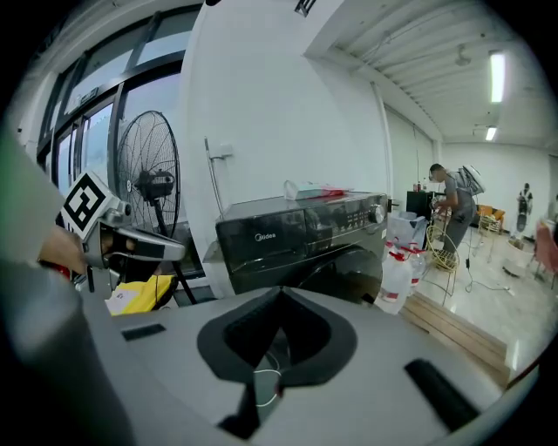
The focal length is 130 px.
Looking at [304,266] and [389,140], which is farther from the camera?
[389,140]

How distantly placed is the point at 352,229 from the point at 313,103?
1323mm

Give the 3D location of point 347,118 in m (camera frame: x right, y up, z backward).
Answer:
(0.733, 1.141, -1.133)

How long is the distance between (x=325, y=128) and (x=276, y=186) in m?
0.78

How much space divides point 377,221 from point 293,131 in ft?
3.31

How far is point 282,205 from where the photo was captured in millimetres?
395

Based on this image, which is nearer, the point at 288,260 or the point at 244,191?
the point at 288,260

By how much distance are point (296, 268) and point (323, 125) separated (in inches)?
52.70

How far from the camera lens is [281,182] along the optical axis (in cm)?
106.1

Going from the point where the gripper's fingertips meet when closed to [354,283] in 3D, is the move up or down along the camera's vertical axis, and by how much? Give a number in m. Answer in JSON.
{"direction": "down", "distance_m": 0.157}

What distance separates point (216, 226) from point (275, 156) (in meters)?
0.92

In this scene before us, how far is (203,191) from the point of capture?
2.917 feet

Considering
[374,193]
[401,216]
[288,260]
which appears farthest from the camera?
[401,216]

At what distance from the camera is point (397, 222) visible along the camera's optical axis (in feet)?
3.89

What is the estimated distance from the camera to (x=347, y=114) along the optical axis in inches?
44.18

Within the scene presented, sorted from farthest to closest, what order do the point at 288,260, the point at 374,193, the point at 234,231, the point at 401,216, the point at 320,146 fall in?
the point at 401,216
the point at 320,146
the point at 374,193
the point at 288,260
the point at 234,231

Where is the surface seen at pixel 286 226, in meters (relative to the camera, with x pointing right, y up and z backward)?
(0.014, -0.008, -0.309)

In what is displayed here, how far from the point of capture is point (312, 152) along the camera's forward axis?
109.1 cm

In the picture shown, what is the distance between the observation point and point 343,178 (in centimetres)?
125.2

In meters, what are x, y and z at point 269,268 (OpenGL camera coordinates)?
(-0.027, -0.116, -0.321)

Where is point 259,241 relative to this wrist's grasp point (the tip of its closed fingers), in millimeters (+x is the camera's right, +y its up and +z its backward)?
(-42, 9, -194)

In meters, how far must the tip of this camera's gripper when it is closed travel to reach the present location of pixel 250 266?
0.22

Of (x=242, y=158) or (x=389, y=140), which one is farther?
(x=389, y=140)

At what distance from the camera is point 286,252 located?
32.2 cm

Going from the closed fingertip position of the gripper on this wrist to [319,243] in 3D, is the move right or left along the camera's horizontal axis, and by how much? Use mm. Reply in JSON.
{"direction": "right", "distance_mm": 111}

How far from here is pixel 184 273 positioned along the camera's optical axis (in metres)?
1.31

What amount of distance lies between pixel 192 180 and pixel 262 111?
31.12 inches
